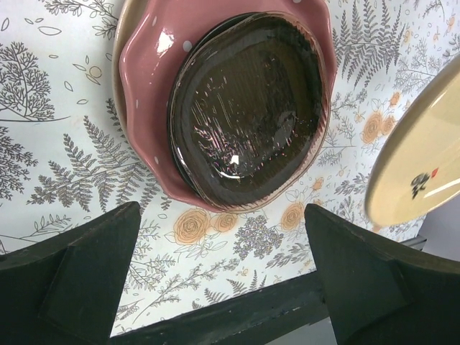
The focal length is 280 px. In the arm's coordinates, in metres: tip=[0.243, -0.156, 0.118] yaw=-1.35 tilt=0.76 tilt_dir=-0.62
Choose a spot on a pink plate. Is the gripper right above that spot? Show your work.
Pink plate: pixel (171, 25)
Spot straight below the gripper: (166, 168)
Offset right in the picture ≈ 0.015 m
Offset up in the picture ≈ 0.093 m
Picture right, in the arm's axes = (cos(yaw), sin(yaw)) = (cos(-1.35), sin(-1.35)) = (0.219, -0.976)
Picture up, in the arm's axes = (-sin(yaw), cos(yaw)) = (0.976, 0.219)
Move = offset right * picture right + offset up * picture up = 0.015 * (0.219, -0.976) + 0.093 * (0.976, 0.219) = (0.094, 0.006) m
New position = tip + move = (0.243, -0.156) + (0.094, 0.006) = (0.337, -0.150) m
Distance to move = sqrt(0.094^2 + 0.006^2) = 0.094 m
Lined up (within 0.02 m)? 0.094 >= 0.02, so no
